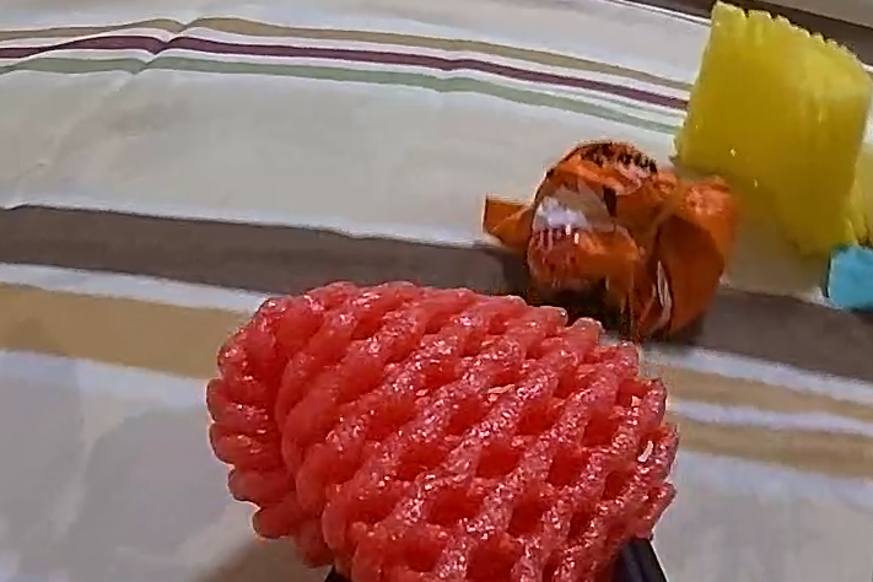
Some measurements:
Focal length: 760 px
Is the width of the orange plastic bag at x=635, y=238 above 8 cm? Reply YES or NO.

NO

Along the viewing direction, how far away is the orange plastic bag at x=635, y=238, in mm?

Estimated at 188 mm.

